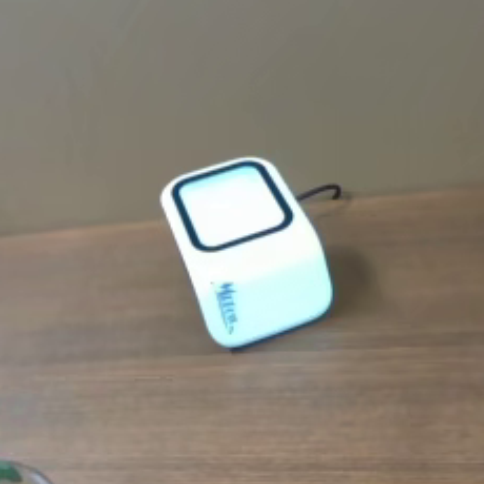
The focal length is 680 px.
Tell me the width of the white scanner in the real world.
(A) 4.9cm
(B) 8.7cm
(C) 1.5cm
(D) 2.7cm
B
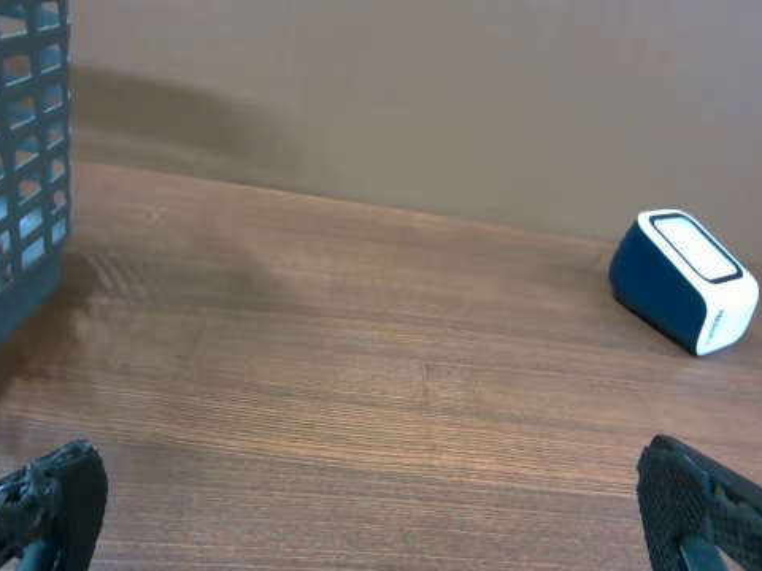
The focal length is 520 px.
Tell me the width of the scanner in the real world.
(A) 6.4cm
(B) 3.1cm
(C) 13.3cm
C
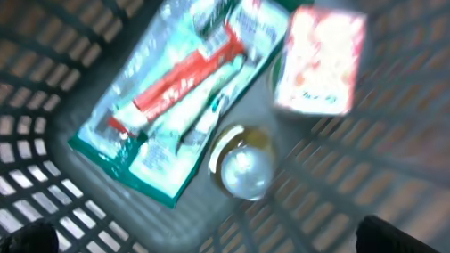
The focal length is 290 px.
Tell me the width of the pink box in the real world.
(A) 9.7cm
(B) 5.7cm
B
